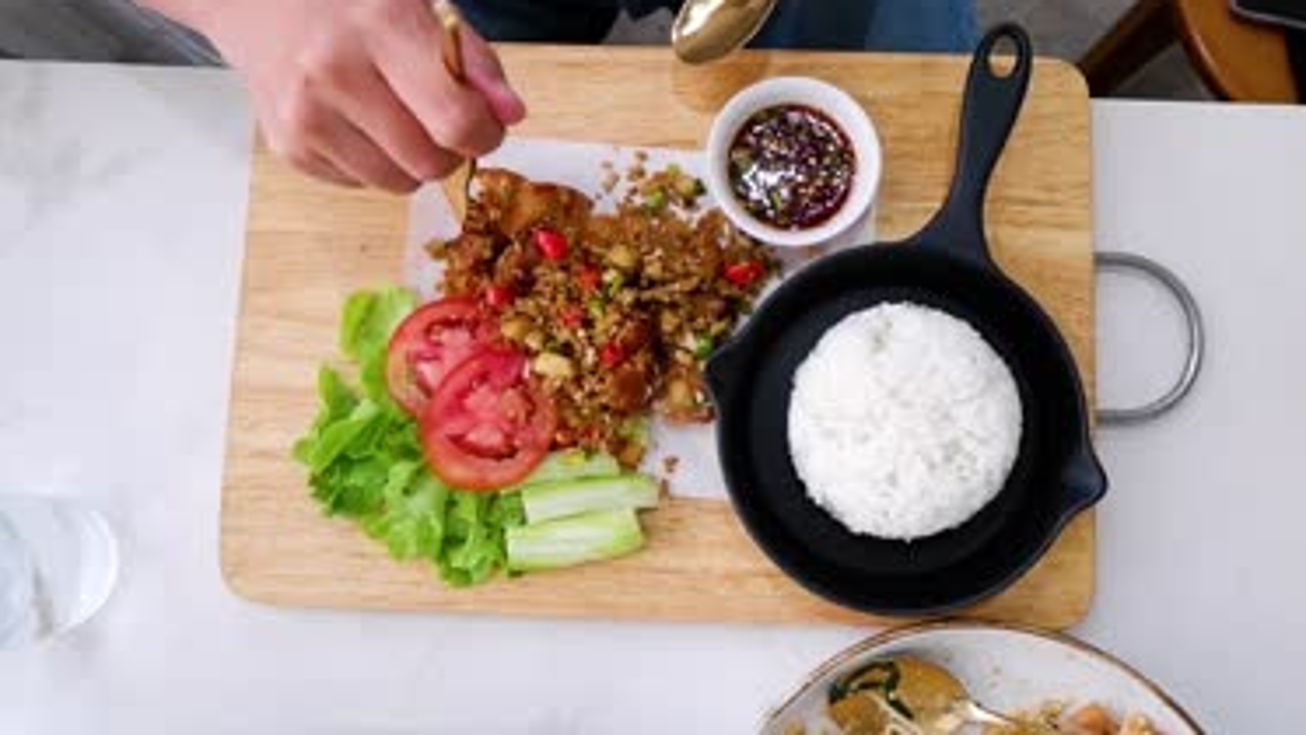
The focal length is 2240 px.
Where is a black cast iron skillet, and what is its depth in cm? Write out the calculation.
Pixel: (968, 299)
Edge pixels: (863, 607), (1003, 26)
Apparent size = √((1003 - 863)² + (607 - 26)²) = 598 px
Physical size ≈ 25.7 cm
Depth = focal length × physical size / apparent size = 2240 × 25.7 / 598 = 96.3 cm
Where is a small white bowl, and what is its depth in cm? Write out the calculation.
Pixel: (824, 106)
Edge pixels: (705, 148), (877, 166)
Apparent size = √((877 - 705)² + (166 - 148)²) = 173 px
Physical size ≈ 7.6 cm
Depth = focal length × physical size / apparent size = 2240 × 7.6 / 173 = 98.4 cm
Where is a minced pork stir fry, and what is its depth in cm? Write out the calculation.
Pixel: (607, 295)
Edge pixels: (467, 222), (712, 351)
Apparent size = √((712 - 467)² + (351 - 222)²) = 277 px
Physical size ≈ 12.2 cm
Depth = focal length × physical size / apparent size = 2240 × 12.2 / 277 = 98.7 cm
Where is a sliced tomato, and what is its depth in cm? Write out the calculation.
Pixel: (488, 425)
Edge pixels: (456, 484), (519, 355)
Apparent size = √((519 - 456)² + (484 - 355)²) = 144 px
Physical size ≈ 6.2 cm
Depth = focal length × physical size / apparent size = 2240 × 6.2 / 144 = 96.4 cm
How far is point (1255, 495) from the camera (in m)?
0.979
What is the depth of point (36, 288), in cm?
100.2
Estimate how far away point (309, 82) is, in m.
0.851
